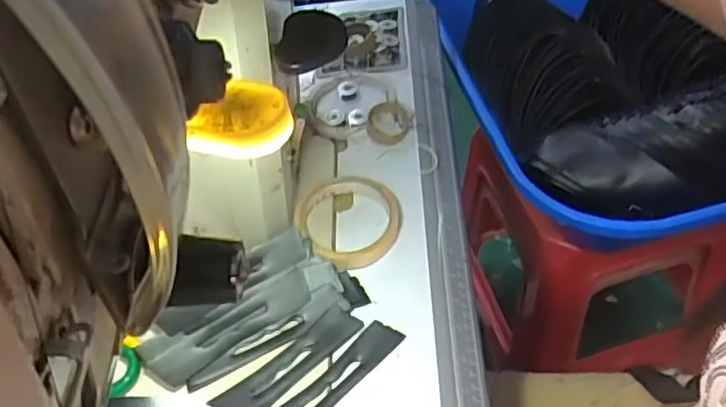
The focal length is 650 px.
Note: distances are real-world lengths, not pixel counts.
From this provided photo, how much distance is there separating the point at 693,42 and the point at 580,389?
509 mm

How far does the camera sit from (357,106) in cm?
65.5

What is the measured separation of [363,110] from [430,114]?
0.068 metres

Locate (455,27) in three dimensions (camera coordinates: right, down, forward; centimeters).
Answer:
(14.5, -27.5, 101.8)

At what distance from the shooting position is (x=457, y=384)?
47.6 centimetres

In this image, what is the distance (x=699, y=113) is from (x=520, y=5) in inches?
13.62

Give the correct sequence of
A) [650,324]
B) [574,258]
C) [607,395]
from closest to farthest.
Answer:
[607,395]
[574,258]
[650,324]

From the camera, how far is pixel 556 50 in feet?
2.772

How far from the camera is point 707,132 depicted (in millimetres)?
715

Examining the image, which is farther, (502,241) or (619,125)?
(502,241)

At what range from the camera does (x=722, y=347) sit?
30.8cm

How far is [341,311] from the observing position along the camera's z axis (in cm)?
51.1

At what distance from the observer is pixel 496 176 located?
1.009 metres

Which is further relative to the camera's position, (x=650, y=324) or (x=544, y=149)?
(x=650, y=324)

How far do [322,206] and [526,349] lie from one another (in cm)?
56.3

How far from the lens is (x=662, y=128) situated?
715 millimetres

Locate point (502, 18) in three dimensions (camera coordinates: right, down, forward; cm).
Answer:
(20.4, -27.0, 94.7)

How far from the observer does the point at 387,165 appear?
2.028 ft

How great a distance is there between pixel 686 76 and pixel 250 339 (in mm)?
634

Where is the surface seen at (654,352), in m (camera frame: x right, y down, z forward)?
(0.437, 0.224, 0.976)

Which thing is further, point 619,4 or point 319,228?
point 619,4

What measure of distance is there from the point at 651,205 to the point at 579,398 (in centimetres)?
21.5

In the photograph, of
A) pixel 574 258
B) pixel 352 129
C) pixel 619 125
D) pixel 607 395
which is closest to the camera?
pixel 607 395
